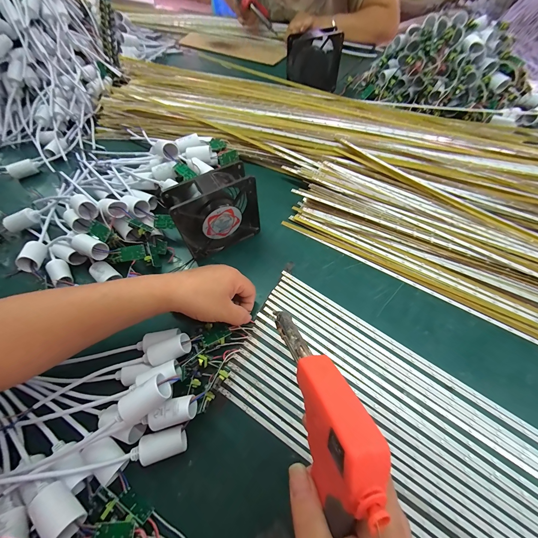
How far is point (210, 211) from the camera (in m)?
0.36
